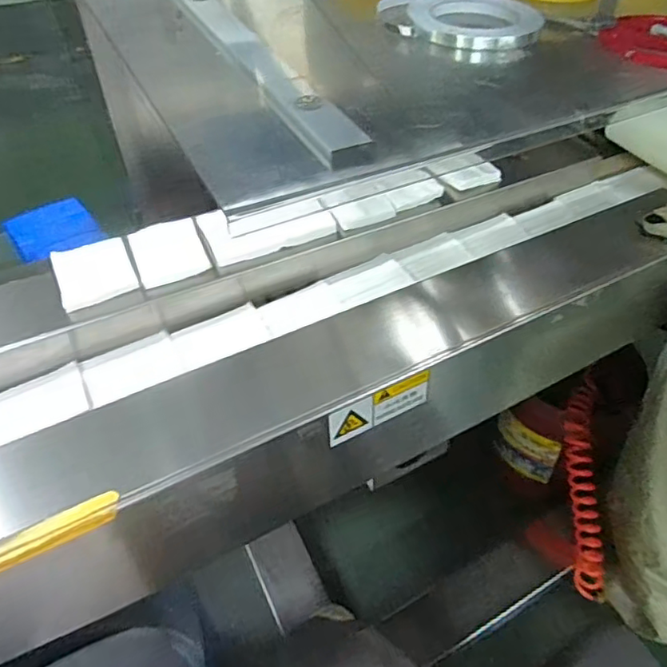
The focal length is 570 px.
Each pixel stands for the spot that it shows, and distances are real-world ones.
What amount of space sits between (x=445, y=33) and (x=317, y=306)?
1.027 feet

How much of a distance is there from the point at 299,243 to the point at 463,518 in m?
0.928

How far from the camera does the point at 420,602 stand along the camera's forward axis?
130.8cm

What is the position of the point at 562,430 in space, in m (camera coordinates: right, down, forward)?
(0.457, 0.189, 1.138)

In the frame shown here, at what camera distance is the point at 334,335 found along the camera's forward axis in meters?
0.762

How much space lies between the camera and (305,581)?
45.82 inches

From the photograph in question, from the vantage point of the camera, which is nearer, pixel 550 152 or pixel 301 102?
pixel 301 102

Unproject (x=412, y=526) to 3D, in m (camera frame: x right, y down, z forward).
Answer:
(0.183, 0.437, 1.346)

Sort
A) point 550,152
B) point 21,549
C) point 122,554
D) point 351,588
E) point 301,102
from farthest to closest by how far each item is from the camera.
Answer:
point 351,588, point 550,152, point 122,554, point 21,549, point 301,102

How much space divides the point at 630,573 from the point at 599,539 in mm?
72

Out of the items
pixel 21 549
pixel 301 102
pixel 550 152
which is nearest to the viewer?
pixel 301 102

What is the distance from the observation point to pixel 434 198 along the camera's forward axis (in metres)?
0.687

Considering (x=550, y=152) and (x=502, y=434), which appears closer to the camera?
(x=550, y=152)

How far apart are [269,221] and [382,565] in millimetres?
957

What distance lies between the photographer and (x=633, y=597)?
1.100 meters

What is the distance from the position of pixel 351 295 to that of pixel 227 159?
0.235 meters

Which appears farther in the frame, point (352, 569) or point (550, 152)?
point (352, 569)

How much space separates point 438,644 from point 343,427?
0.983m

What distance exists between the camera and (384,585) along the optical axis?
1311 millimetres

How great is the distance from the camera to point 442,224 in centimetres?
73.0

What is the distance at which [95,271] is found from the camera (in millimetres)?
604

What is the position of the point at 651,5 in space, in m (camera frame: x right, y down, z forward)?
(0.346, -0.358, 0.576)

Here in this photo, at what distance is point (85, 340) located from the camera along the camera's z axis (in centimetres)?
60.4
